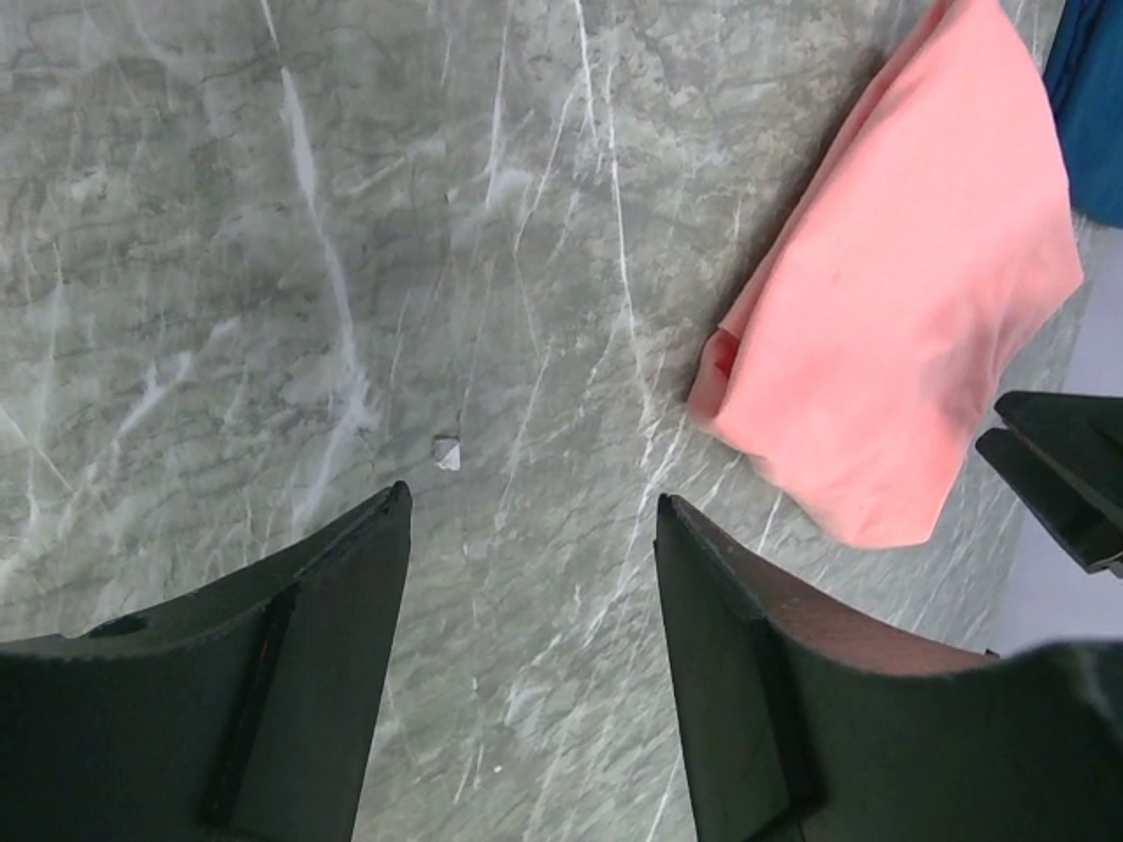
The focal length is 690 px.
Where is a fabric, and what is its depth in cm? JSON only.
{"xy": [922, 258], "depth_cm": 31.5}
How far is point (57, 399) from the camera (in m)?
0.168
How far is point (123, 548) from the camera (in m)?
0.188
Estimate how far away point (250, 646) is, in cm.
7.5
